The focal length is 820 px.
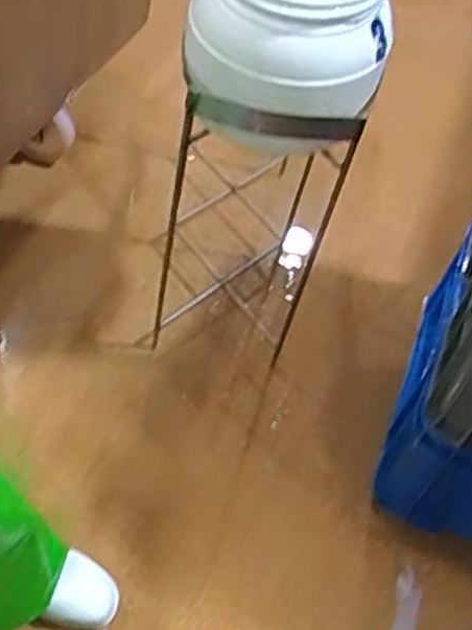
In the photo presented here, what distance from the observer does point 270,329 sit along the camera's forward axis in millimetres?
1544

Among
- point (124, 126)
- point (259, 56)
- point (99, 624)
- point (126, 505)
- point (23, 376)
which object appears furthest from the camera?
point (124, 126)

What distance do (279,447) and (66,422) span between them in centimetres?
36.9

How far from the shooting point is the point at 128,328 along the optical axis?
1586 mm

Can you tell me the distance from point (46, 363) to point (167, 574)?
1.427ft

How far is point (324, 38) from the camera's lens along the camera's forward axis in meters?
0.974

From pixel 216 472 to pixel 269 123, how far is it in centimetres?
61.8

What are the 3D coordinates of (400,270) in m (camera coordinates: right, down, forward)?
(0.394, -0.112, 2.022)

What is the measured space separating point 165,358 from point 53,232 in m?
0.347

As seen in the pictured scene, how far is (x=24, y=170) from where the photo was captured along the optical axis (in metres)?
1.729

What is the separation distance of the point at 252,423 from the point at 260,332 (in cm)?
18.2

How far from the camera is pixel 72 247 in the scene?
61.91 inches

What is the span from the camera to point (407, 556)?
1.350 meters

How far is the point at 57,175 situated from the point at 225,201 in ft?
1.238

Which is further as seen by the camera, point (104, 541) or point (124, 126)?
point (124, 126)

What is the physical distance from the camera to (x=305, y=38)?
96.3cm

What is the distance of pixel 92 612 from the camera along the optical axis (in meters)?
1.171

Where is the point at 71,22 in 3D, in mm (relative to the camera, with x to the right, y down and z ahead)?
(-348, -621, 1673)

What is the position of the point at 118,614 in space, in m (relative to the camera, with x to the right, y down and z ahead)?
(-0.172, 0.433, 1.207)

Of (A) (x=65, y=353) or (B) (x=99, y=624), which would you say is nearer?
(B) (x=99, y=624)

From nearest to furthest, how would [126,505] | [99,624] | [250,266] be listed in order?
[99,624] < [126,505] < [250,266]

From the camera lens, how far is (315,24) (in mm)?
958

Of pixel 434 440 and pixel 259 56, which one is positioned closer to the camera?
pixel 259 56
